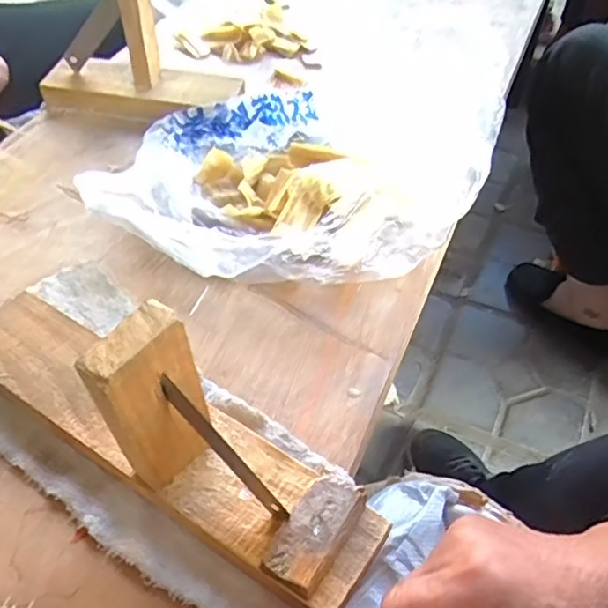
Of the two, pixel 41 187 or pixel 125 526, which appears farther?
pixel 41 187

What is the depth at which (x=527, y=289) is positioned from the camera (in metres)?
1.053

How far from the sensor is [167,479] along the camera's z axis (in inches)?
12.12

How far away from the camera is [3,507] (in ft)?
1.074

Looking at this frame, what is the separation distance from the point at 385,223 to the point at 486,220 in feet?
2.830

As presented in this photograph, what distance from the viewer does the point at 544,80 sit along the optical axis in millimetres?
728

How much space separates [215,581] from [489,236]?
0.997 m

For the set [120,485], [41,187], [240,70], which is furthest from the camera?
[240,70]

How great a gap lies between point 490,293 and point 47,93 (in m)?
0.764

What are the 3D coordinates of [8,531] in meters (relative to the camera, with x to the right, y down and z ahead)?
(-0.155, 0.120, 0.318)

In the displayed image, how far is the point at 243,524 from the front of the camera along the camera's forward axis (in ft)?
0.978

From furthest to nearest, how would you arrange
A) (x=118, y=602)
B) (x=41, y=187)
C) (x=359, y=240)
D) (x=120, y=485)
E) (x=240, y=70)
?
(x=240, y=70), (x=41, y=187), (x=359, y=240), (x=120, y=485), (x=118, y=602)

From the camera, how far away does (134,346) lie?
0.247 m

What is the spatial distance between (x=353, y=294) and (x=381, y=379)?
0.246ft

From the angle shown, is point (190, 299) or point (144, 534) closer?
point (144, 534)

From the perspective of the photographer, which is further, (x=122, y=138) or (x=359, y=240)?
(x=122, y=138)

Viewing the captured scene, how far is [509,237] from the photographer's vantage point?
3.802 feet

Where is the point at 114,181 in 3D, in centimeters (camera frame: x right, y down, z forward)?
(-12.7, -8.1, 42.3)

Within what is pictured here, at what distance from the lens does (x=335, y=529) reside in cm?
28.5

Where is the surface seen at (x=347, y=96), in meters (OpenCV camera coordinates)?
(0.040, -0.184, 0.558)

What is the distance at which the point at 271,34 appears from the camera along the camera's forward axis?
66.5cm

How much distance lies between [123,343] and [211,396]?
12.4cm

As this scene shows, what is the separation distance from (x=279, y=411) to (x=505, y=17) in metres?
0.615
